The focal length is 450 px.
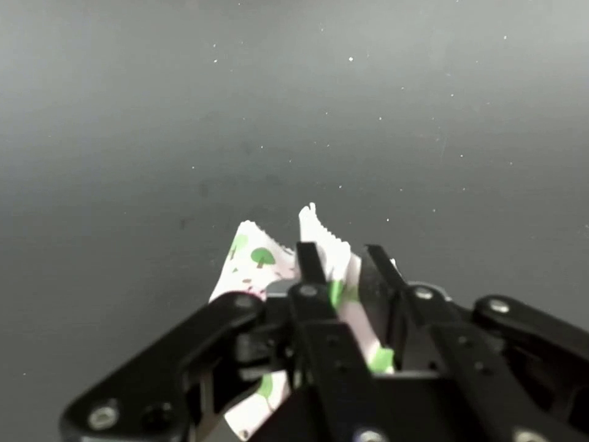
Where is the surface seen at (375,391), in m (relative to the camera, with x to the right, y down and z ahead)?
(0.014, 0.030, 0.082)

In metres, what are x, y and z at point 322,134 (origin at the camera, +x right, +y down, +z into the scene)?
(0.025, -0.080, 0.420)

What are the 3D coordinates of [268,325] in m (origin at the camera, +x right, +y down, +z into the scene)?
(-0.007, 0.028, 0.120)

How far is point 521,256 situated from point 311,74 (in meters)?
0.274

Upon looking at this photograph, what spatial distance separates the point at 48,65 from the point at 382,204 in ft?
1.067

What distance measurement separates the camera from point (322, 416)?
3.05 inches

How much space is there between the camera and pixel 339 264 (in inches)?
6.87

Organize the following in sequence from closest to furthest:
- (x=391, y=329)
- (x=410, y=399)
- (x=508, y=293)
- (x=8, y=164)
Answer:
(x=410, y=399), (x=391, y=329), (x=8, y=164), (x=508, y=293)

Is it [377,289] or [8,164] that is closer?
[377,289]

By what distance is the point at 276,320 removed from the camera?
0.122m

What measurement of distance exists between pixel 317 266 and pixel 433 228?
325mm

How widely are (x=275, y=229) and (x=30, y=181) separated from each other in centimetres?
22.5

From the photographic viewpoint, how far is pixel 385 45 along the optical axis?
41.8 cm

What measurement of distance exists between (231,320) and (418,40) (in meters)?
0.386

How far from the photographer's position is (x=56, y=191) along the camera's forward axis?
1.284 ft

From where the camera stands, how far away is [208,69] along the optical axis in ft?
1.302

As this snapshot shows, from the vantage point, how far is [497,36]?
432mm

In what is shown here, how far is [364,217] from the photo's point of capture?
0.436 m

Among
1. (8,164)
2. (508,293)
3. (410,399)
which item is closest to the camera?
(410,399)

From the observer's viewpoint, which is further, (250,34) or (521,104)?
(521,104)

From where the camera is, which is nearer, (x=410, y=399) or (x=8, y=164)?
(x=410, y=399)

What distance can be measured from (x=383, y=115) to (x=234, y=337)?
1.164ft

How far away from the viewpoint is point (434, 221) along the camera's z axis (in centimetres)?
44.7
